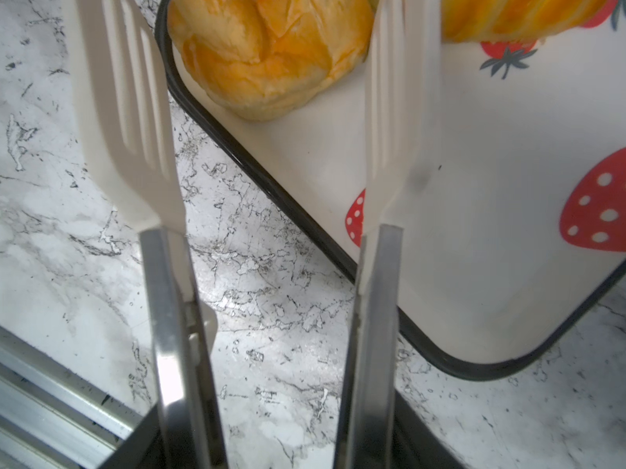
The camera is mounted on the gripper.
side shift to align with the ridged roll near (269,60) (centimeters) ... left by 1.3
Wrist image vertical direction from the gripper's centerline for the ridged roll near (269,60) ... up
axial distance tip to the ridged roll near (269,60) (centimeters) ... 6.4
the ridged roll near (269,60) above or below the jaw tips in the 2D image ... above
